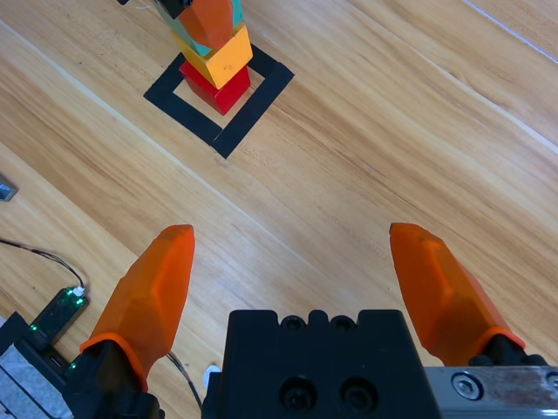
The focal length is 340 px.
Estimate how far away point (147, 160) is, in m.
0.317
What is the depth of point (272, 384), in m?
0.067
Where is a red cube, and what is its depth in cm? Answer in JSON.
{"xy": [221, 99], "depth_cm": 29.4}
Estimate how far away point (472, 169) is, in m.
0.305
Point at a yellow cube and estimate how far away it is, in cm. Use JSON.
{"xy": [220, 65], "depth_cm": 25.2}
